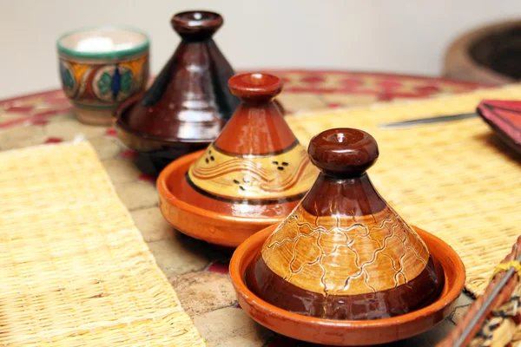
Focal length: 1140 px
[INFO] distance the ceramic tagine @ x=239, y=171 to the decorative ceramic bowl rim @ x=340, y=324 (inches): 8
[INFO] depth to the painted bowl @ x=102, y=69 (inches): 46
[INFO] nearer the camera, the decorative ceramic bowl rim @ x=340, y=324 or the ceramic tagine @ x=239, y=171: decorative ceramic bowl rim
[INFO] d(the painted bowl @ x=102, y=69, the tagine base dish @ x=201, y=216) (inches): 14
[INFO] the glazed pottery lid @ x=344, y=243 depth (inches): 29
